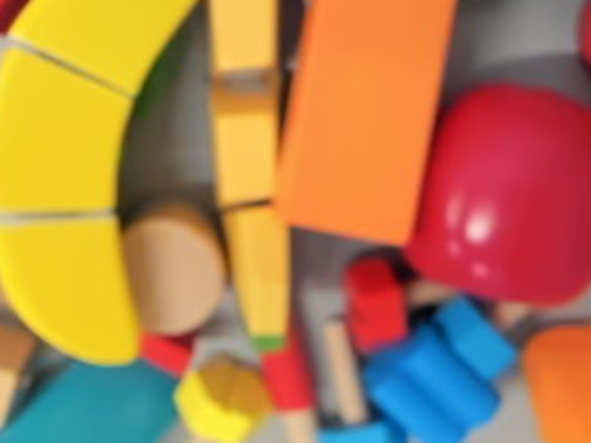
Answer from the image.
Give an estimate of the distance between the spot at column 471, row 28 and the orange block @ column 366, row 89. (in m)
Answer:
0.078
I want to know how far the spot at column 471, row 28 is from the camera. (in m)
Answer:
0.405
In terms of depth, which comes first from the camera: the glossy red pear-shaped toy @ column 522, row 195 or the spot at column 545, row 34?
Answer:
glossy red pear-shaped toy @ column 522, row 195
